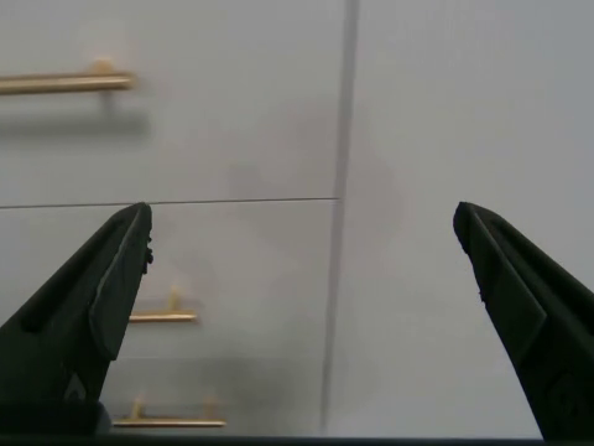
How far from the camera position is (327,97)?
0.298 metres

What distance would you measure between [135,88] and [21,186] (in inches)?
5.42

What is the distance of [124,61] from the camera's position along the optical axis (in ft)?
0.860

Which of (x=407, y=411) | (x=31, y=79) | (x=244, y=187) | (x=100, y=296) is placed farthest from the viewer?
(x=407, y=411)

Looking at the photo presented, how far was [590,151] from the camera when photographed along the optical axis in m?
0.352

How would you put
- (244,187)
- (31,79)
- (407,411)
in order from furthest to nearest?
(407,411) → (244,187) → (31,79)

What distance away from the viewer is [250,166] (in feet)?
1.080

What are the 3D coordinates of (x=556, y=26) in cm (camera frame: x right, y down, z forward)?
(17.3, -13.2, 27.9)

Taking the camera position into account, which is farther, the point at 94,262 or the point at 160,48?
the point at 160,48

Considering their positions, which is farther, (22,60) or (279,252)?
(279,252)

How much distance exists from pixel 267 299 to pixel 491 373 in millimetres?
367

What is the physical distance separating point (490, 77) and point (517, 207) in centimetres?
14.4

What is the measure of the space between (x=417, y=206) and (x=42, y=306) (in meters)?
0.344

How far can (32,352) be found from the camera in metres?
0.067

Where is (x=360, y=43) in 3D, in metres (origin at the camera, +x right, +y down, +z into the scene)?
(0.042, -0.121, 0.275)

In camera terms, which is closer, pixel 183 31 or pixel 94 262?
pixel 94 262

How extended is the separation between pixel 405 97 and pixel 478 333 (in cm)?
35.2

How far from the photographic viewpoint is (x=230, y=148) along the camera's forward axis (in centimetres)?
31.6

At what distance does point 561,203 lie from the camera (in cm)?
39.0

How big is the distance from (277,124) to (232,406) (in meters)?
0.471

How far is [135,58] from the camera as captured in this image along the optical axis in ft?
0.861

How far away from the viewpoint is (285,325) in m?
0.474

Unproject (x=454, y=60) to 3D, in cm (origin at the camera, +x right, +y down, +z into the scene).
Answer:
(11.0, -11.4, 28.8)
